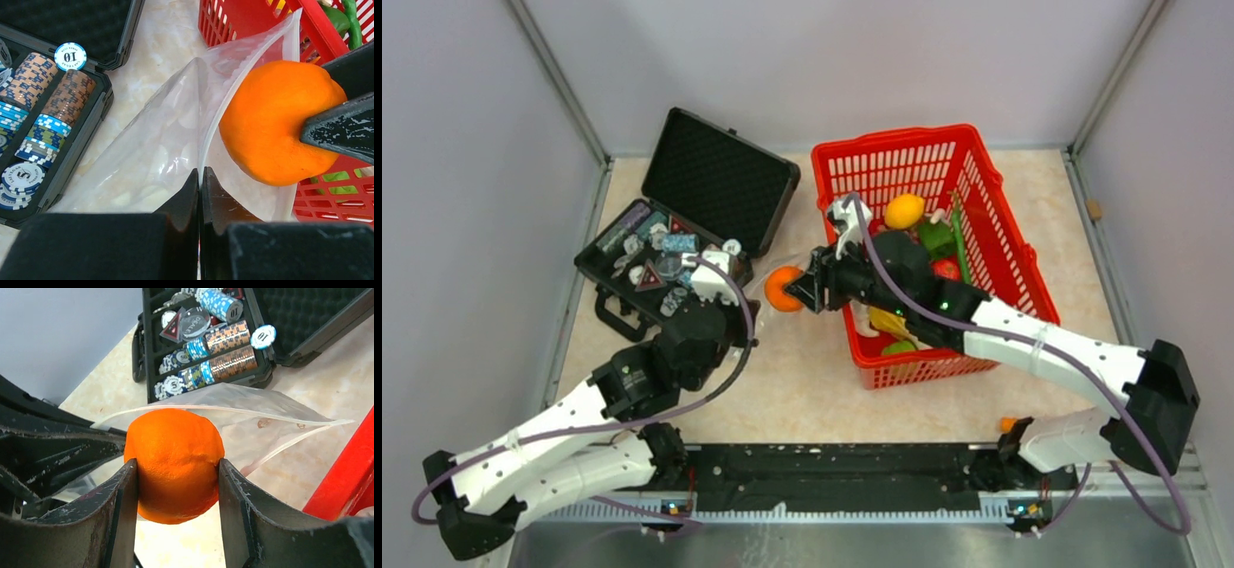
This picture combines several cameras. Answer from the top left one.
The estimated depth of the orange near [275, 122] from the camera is 12.3 centimeters.
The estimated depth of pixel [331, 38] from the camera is 18.5 centimeters.
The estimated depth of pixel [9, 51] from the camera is 34.3 centimeters.
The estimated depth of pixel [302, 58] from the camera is 22.0 centimeters.
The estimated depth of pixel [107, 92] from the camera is 34.2 centimeters.
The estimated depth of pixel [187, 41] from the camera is 45.1 centimeters.
